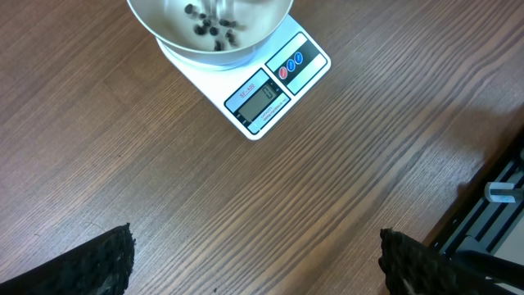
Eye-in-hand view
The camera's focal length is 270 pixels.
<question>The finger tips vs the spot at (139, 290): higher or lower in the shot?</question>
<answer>higher</answer>
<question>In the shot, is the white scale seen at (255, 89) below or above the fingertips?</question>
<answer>above</answer>
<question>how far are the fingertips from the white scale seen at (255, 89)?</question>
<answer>10 in</answer>
